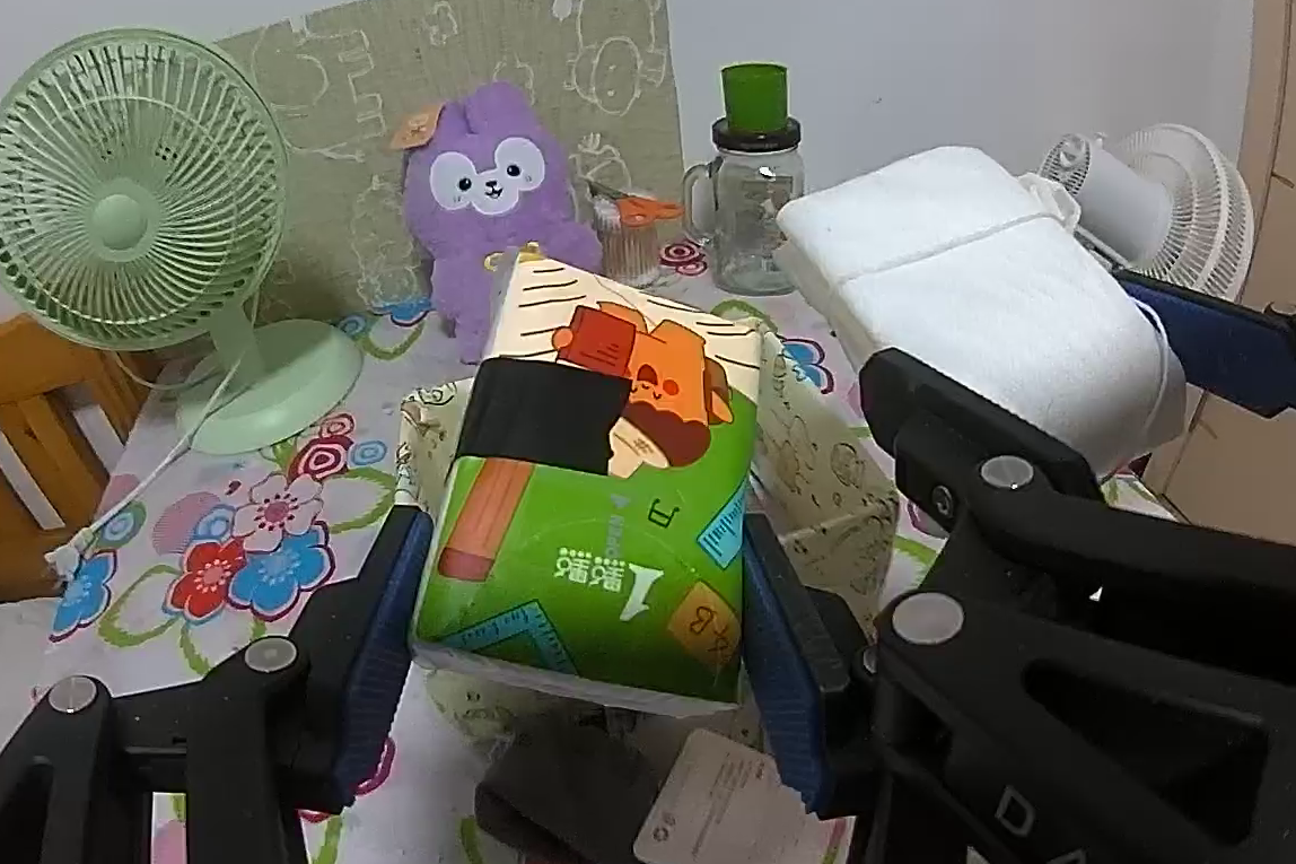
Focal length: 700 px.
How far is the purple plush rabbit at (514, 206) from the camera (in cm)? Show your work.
Physical size ≈ 12.5 cm
Opposite edges: (426, 250), (567, 180)
Size in pixels = √((567 - 426)² + (250 - 180)²) = 157 px
Depth = focal length · physical size / size in pixels = 700 · 12.5 / 157 = 55.7 cm
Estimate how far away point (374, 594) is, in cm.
8.5
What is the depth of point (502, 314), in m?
0.116
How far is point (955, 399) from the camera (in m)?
0.092
